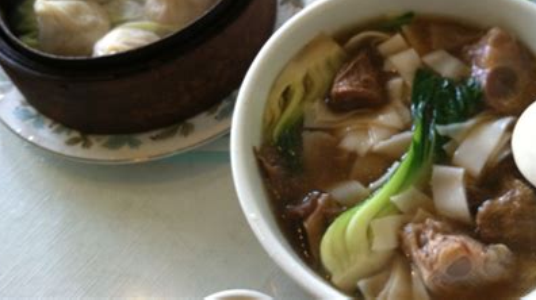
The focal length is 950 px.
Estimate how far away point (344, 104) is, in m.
0.575
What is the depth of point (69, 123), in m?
0.624
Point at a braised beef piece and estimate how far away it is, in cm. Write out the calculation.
Position in the image: (504, 72)
Edges: (485, 34), (524, 108)
Size in pixels = √((524 - 485)² + (108 - 34)²) = 84 px
Actual size ≈ 5.0 cm
Distance = focal length · actual size / size in pixels = 950 · 5.0 / 84 = 56.5 cm
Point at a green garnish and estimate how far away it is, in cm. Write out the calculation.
Position in the image: (409, 172)
Edges: (333, 283), (466, 80)
Size in pixels = √((466 - 333)² + (283 - 80)²) = 243 px
Actual size ≈ 13.8 cm
Distance = focal length · actual size / size in pixels = 950 · 13.8 / 243 = 54.0 cm
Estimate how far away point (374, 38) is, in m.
0.588
